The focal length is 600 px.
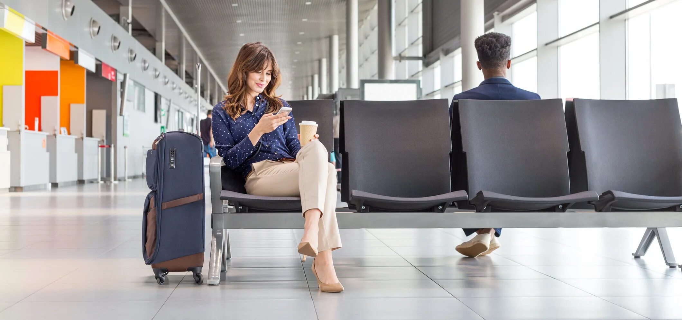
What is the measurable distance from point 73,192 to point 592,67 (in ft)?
26.3

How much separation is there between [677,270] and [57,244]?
3441 millimetres

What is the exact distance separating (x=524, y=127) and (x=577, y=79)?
6667 millimetres

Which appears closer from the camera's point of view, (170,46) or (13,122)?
(13,122)

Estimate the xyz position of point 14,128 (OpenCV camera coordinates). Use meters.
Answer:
(-5.26, -0.50, 9.70)

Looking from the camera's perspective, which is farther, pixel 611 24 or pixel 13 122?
pixel 13 122

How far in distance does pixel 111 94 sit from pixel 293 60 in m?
16.9

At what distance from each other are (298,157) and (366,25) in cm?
2085

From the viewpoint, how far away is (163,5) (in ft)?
59.6

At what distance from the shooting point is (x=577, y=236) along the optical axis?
427 centimetres

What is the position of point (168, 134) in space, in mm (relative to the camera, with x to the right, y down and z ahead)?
(-721, -107, 2508)

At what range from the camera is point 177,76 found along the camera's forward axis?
21875 mm

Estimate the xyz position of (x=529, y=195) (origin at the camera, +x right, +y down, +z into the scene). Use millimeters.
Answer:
(919, 172, 2930)

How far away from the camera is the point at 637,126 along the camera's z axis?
10.0 ft

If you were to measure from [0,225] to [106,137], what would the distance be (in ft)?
31.7

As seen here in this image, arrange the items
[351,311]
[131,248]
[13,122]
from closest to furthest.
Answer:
[351,311]
[131,248]
[13,122]

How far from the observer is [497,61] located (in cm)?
328

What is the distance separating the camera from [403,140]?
2988 millimetres

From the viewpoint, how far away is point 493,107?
9.73 ft

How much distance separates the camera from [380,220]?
2564mm

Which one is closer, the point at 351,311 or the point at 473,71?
the point at 351,311

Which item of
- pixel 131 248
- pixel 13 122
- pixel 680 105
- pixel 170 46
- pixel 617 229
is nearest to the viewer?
pixel 131 248

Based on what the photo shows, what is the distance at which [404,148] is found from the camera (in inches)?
118
